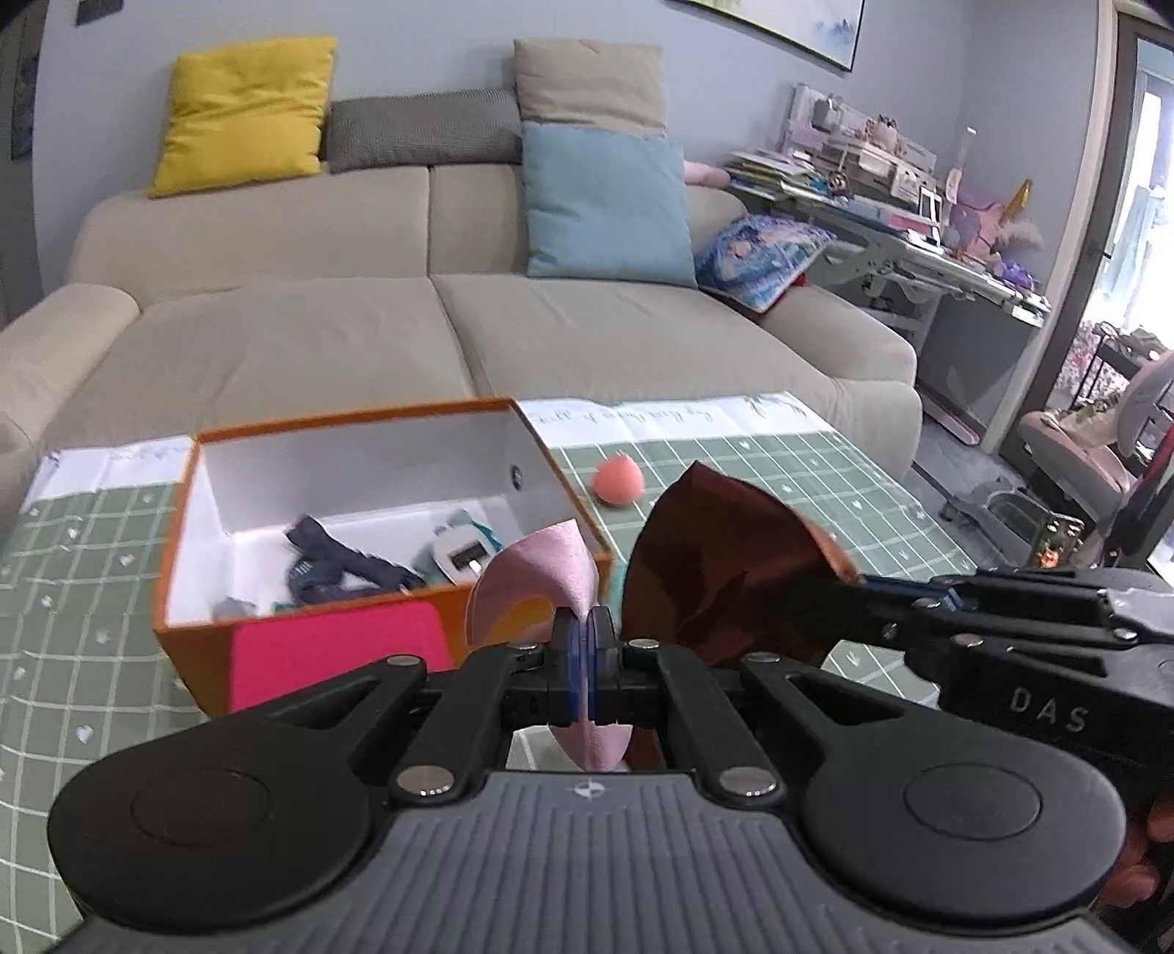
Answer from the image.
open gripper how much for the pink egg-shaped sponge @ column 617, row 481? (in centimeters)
5.1 cm
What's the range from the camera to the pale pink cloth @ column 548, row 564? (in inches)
5.8 in
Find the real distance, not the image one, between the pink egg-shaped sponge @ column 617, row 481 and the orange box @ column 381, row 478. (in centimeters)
23.4 cm
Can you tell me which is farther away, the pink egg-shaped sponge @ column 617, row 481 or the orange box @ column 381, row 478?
the pink egg-shaped sponge
